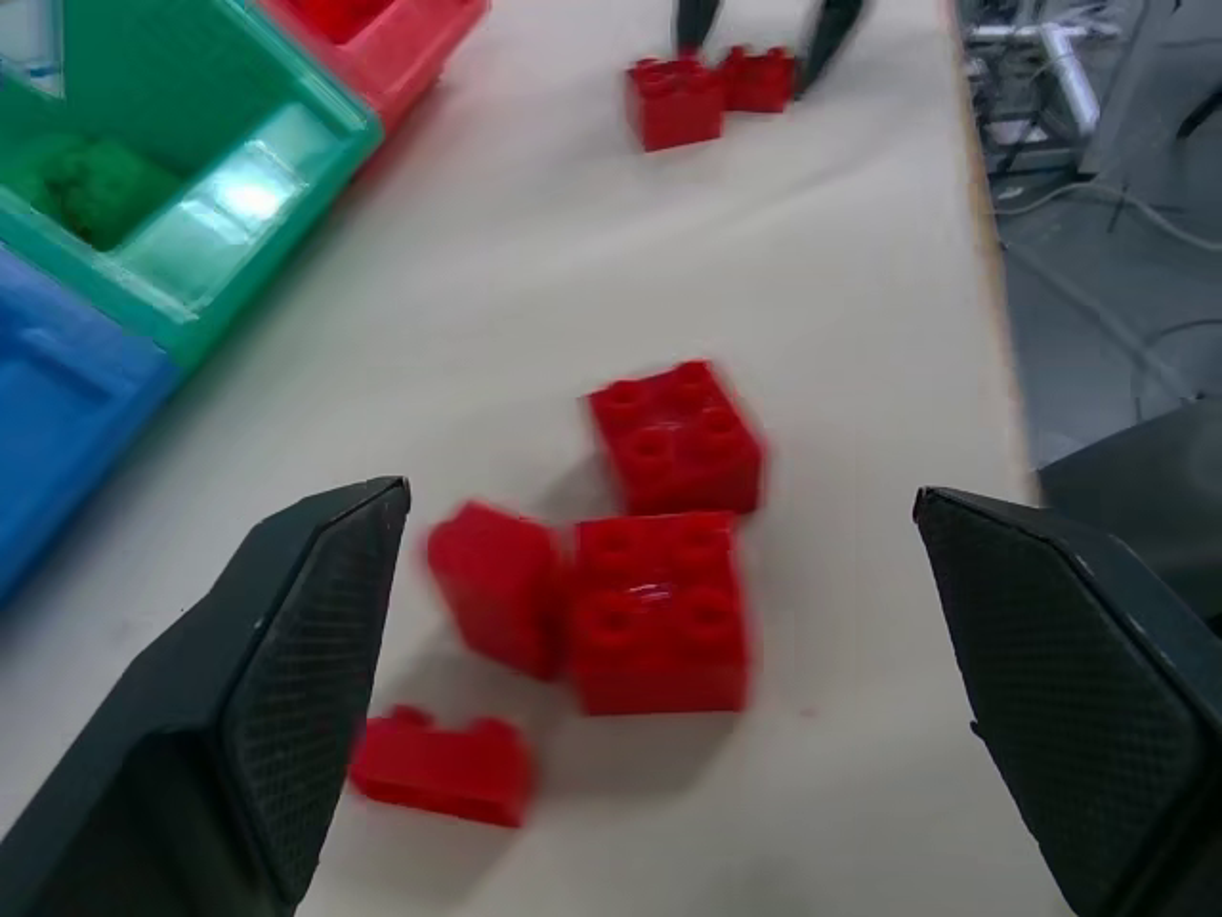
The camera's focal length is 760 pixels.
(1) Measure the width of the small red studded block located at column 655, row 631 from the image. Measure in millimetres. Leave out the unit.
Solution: 31
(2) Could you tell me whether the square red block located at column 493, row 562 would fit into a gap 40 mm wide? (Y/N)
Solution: Y
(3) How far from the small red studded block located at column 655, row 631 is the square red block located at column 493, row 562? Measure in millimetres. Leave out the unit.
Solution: 31
